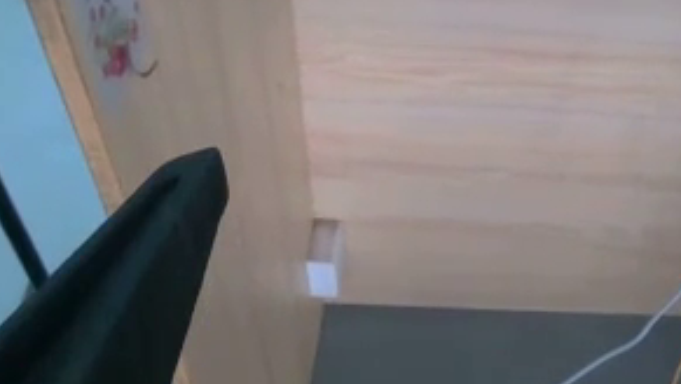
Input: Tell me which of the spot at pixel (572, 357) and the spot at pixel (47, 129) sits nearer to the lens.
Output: The spot at pixel (572, 357).
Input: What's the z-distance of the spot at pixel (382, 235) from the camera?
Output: 1.176 meters.
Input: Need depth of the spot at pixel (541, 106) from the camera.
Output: 0.973 meters.
